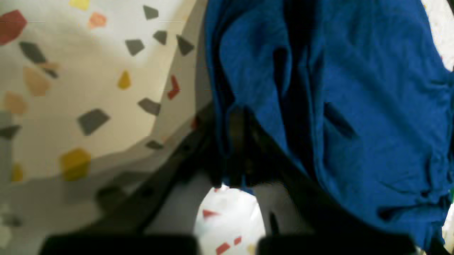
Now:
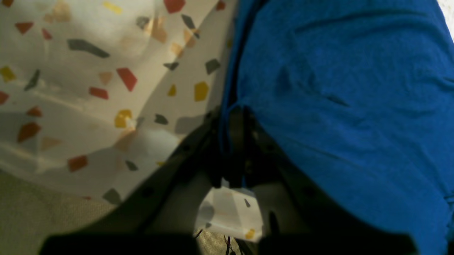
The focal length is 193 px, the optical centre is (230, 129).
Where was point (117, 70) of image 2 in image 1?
out of view
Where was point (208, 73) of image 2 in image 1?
[86, 134]
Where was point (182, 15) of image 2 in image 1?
[20, 45]
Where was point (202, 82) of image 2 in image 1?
[76, 150]
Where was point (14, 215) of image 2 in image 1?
out of view
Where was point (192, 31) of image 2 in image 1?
[45, 69]
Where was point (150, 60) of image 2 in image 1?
out of view
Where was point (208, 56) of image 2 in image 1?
[82, 107]
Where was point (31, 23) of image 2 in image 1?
out of view
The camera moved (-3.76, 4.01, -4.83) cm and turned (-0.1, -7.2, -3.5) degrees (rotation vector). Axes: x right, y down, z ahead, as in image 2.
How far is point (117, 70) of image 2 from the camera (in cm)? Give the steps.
In image 1: out of view, so can't triangulate
Estimated depth ≈ 12.1 cm
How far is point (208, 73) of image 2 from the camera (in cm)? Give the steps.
In image 1: (86, 134)
Lens distortion: small
Corrected for the turn = (86, 134) rotated by (0.1, 7.2, 3.5) degrees = (121, 126)
Disparity in x = 121 - 208 = -87 px
Pixels from centre = 121 - 230 = -109 px
Depth = (focal length * move right - pixels from centre * move ahead) / disparity = (193 * (-3.76) - (-109) * (-4.83)) / (-87) = (-725.68 - 526.47) / (-87) = -1252.15 / (-87) = 14.4 cm
